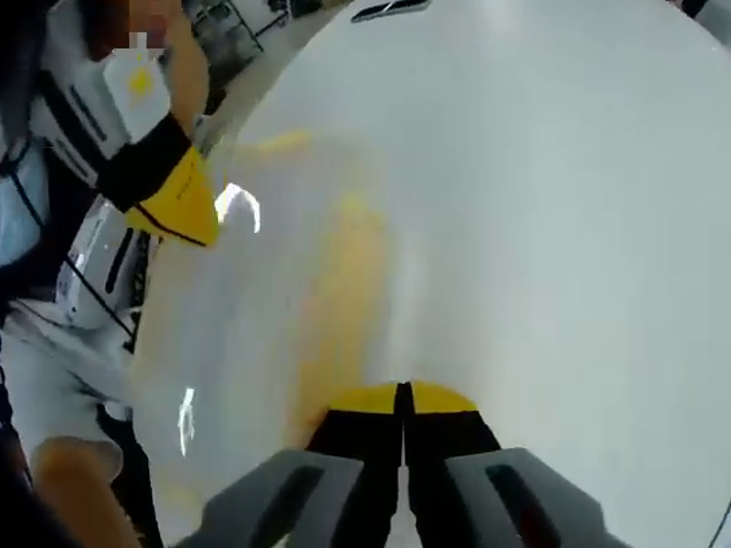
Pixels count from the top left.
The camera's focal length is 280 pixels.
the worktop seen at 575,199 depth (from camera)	13.9 centimetres
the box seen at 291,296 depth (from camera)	19.3 centimetres
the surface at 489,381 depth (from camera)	12.7 centimetres
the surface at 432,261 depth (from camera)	16.3 centimetres
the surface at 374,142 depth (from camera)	22.1 centimetres
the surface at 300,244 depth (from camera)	20.7 centimetres
